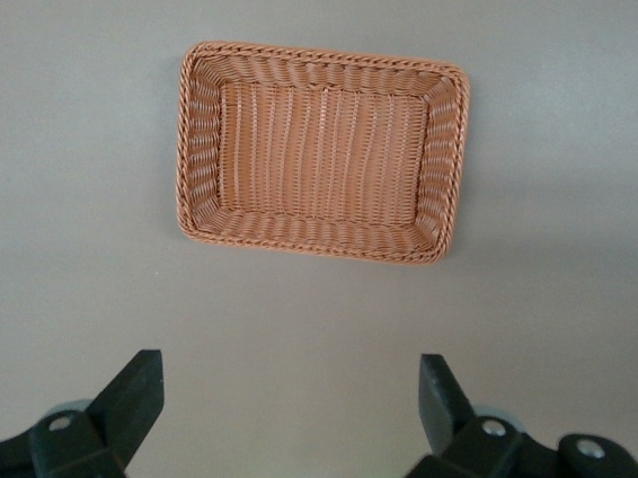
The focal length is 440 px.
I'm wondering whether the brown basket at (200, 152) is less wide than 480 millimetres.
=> yep
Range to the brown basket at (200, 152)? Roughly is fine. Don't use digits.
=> five hundred sixty-four millimetres
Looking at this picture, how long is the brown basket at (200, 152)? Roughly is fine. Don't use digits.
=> three hundred forty-seven millimetres
